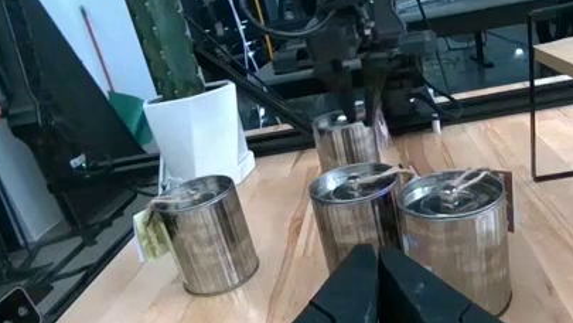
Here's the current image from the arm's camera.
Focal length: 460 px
Which of the two, the spot at 347,247 or the spot at 484,293, is further from the camera? Answer: The spot at 347,247
which one closer to camera, the spot at 378,228 or the spot at 183,23? Answer: The spot at 378,228
Please report the distance between the lens and the spot at 379,43. Answer: 487 millimetres
